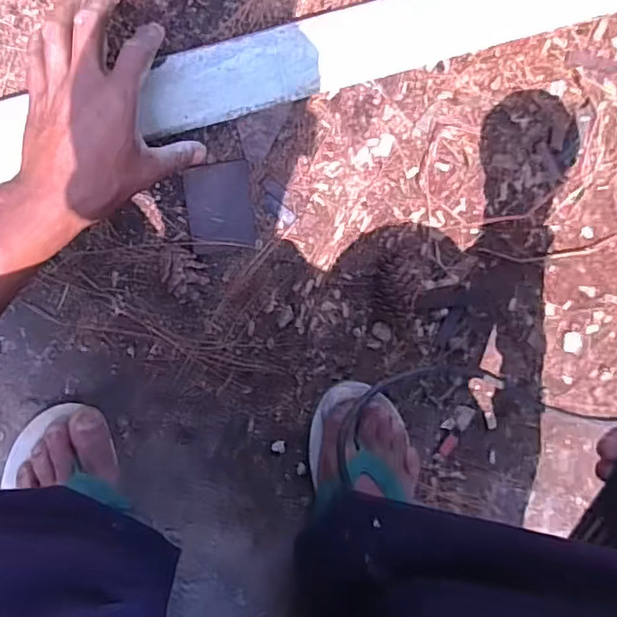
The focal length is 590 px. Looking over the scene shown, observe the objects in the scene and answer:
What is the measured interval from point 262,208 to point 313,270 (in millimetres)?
77

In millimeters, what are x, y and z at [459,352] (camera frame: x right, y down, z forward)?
(143, 37, 612)

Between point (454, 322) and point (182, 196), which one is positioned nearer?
point (182, 196)

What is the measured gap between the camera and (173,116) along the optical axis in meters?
0.44

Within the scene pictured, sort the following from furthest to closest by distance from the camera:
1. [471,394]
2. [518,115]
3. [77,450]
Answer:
1. [471,394]
2. [518,115]
3. [77,450]

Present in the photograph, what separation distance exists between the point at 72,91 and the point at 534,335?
0.49m

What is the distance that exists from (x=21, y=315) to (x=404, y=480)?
0.38m

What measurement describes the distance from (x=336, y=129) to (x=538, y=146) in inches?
7.78

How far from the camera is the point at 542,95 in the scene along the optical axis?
1.862 feet

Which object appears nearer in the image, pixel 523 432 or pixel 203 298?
pixel 203 298

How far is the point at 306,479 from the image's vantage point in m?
0.60

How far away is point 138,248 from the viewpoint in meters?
0.51

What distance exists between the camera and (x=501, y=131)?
0.57 metres

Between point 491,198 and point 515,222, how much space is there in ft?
0.11

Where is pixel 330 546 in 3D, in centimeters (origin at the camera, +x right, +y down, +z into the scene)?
(1.2, 18.1, 49.5)

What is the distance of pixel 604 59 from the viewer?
568mm

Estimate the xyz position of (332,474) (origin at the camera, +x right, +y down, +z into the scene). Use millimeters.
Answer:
(16, 144, 557)

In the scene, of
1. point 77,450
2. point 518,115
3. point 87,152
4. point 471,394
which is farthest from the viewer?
point 471,394

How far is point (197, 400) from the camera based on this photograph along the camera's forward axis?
556 mm

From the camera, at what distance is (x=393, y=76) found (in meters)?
0.52

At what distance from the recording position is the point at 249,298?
54.7cm

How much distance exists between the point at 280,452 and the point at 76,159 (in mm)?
352

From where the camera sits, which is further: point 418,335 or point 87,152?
point 418,335
